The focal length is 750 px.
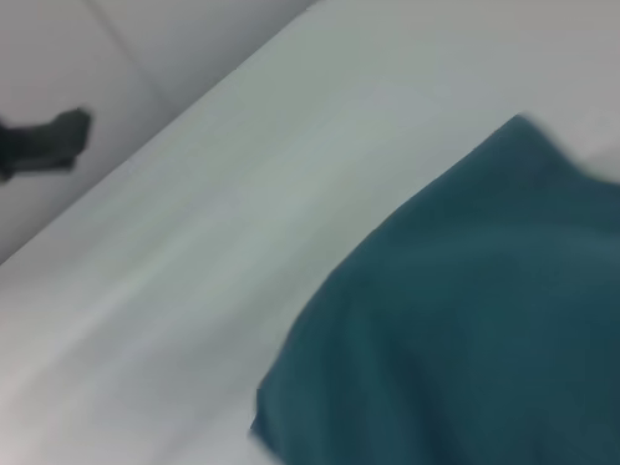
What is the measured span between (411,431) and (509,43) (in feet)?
1.106

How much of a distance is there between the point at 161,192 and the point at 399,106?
0.236 metres

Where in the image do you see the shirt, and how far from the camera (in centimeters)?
(501, 348), 31.9 centimeters

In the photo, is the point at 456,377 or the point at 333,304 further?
the point at 333,304

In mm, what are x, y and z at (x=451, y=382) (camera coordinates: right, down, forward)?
(59, 63, 319)

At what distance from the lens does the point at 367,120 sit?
574 mm

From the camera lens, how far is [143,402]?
0.451m

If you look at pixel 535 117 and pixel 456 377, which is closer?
pixel 456 377

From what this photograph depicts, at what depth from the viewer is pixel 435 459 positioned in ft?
0.968

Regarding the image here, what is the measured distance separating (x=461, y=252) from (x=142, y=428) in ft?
0.682

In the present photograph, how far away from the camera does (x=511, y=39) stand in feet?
1.812

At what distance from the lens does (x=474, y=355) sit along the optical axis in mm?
323

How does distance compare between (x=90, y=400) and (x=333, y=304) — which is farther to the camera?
(x=90, y=400)

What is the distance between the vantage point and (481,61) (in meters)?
0.551

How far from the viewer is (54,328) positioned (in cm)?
58.8

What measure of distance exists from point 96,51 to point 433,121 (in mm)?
444

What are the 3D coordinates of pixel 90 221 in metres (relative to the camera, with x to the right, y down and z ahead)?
(-0.210, -0.011, 0.716)

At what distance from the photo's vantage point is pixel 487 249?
0.367 m
